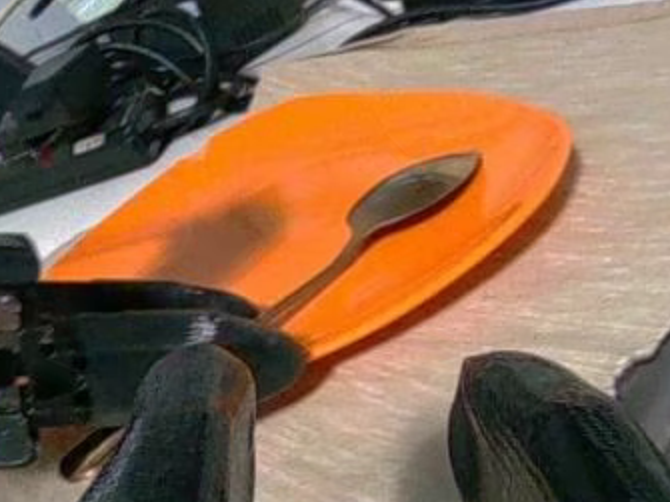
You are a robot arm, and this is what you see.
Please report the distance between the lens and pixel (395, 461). 19.8 centimetres
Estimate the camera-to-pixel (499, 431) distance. 8.6 centimetres
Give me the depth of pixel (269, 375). 22.9 centimetres
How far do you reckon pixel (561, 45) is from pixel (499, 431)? 35.7 centimetres
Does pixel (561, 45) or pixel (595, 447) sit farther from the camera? pixel (561, 45)
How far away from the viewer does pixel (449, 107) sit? 36.4 centimetres
